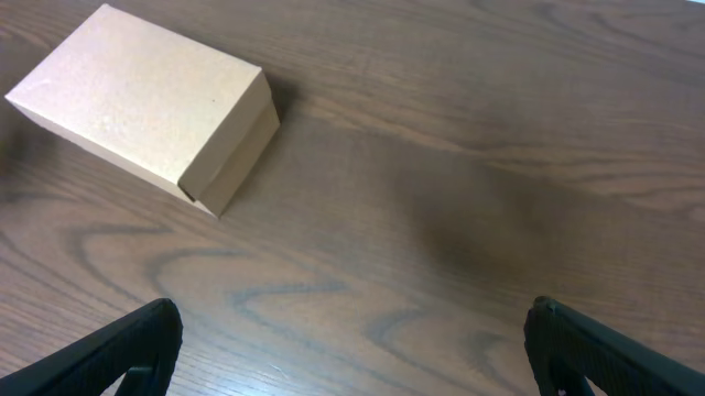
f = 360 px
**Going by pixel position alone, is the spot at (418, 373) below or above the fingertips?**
below

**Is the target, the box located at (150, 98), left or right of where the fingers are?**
left

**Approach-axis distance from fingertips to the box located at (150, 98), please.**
roughly 0.252 meters

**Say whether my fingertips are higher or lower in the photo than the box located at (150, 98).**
lower

